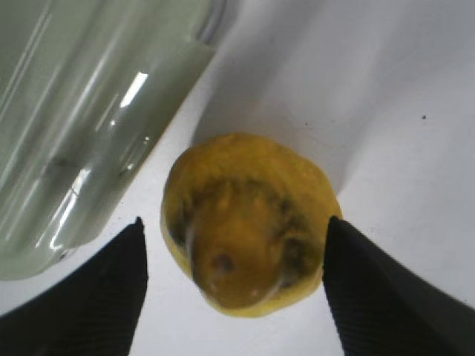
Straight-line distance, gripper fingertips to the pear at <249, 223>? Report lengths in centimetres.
Looks like 1.3 cm.
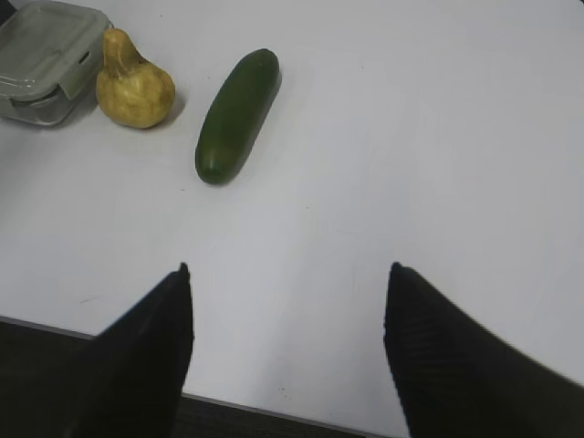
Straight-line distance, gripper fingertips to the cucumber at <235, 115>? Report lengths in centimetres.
Looks like 32.0 cm.
